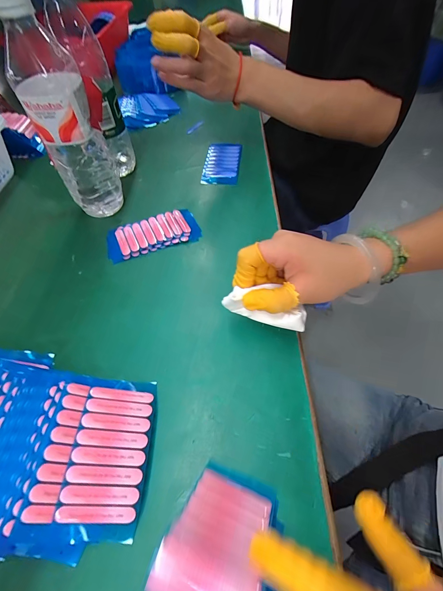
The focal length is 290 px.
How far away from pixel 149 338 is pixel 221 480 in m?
0.144

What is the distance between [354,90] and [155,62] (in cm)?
30.8

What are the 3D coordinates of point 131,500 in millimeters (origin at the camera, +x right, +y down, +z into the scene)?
(-64, 146, 203)

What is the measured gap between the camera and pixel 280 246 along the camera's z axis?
0.809ft

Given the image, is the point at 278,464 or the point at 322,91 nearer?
the point at 278,464

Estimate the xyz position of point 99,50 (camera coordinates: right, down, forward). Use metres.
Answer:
(-0.154, -0.308, 0.361)

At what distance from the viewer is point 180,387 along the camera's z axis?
0.854ft

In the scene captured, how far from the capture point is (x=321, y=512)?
0.658 feet

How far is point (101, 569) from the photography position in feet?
0.625

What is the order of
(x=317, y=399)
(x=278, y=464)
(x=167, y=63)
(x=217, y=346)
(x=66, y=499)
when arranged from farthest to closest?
(x=317, y=399) → (x=167, y=63) → (x=217, y=346) → (x=278, y=464) → (x=66, y=499)

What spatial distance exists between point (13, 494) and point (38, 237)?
321mm

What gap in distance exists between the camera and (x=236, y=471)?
22.2cm

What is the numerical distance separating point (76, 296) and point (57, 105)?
0.199 m

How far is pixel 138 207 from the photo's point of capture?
431 mm

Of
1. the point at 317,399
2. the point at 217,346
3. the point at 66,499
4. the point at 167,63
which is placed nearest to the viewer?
the point at 66,499

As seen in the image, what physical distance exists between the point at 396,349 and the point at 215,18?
1029 mm

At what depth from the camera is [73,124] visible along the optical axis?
1.016 ft

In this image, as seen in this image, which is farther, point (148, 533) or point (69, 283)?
point (69, 283)

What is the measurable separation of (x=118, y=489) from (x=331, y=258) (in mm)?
246

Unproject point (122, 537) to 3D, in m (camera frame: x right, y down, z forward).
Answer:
(-0.069, 0.168, 0.197)

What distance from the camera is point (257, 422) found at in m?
0.240

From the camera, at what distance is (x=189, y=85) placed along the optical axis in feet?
1.266

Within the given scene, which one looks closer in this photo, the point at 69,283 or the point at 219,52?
the point at 69,283
